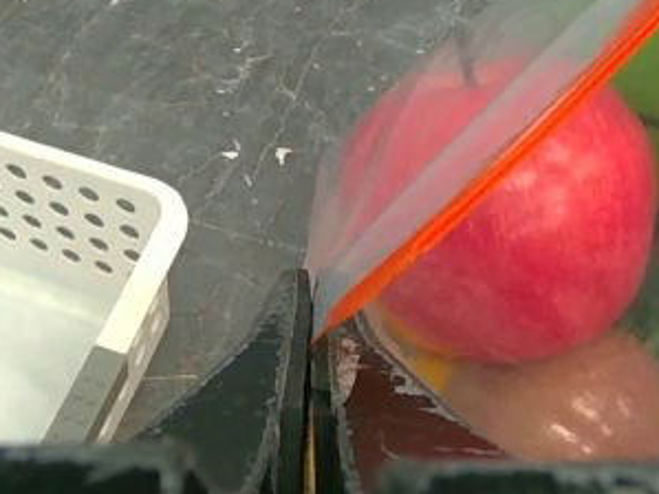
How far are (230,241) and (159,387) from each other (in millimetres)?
74

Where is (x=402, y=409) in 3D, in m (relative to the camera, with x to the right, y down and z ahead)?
(0.007, 0.016, 0.088)

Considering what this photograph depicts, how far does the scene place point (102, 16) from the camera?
462 millimetres

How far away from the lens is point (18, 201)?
0.332 meters

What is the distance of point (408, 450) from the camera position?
7.7cm

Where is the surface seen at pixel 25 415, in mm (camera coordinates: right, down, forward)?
(-117, 65, 337)

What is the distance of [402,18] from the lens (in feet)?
1.564

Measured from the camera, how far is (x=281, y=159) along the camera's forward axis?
16.37 inches

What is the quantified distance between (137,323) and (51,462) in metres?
0.242

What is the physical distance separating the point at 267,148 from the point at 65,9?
0.149m

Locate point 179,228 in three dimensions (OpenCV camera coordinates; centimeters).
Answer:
(-5.1, -0.7, 29.1)

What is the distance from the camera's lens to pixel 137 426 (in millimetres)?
84

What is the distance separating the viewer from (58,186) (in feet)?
1.033

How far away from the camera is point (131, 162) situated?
409 mm

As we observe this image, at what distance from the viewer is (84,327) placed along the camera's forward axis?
1.177 feet
